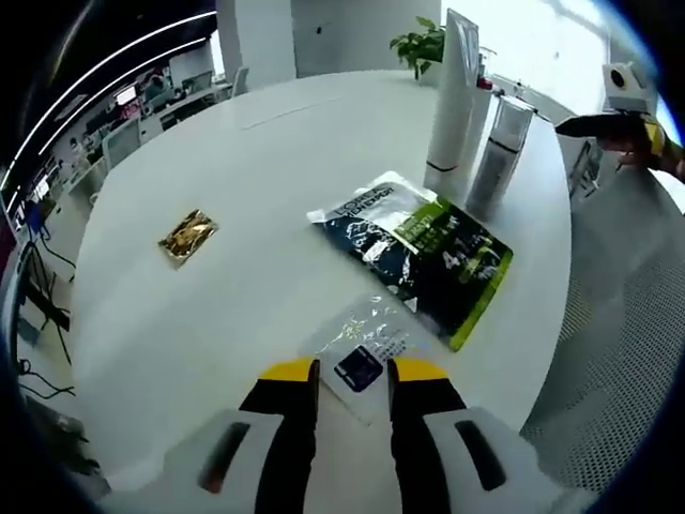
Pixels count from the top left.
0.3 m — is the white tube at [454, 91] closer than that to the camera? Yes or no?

Yes.

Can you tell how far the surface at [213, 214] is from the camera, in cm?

Around 21.3 cm.

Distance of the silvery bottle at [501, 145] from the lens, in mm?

Around 133 mm.

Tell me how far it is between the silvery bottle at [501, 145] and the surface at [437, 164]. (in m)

Around 0.069 m.

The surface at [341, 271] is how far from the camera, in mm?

Around 165 mm.

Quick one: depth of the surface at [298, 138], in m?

Around 0.317 m.

